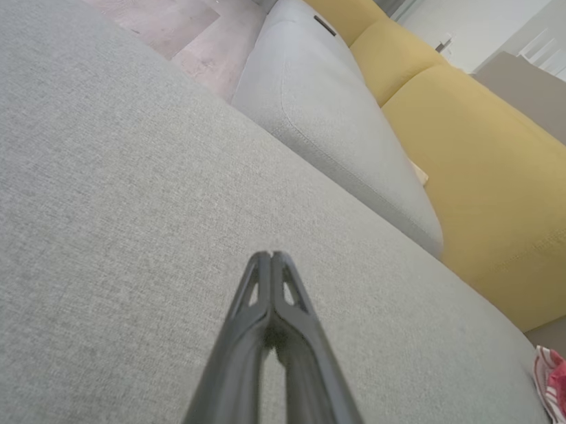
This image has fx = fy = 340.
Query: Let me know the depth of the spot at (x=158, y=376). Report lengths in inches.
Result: Approximately 5.8 in.
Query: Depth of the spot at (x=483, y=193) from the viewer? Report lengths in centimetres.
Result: Approximately 90.3 cm.
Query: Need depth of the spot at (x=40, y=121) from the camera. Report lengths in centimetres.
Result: Approximately 19.4 cm.
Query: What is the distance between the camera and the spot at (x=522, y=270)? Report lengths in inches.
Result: Approximately 29.9 in.
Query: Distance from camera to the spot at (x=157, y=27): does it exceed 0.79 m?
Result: Yes.
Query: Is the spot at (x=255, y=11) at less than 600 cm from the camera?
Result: Yes.
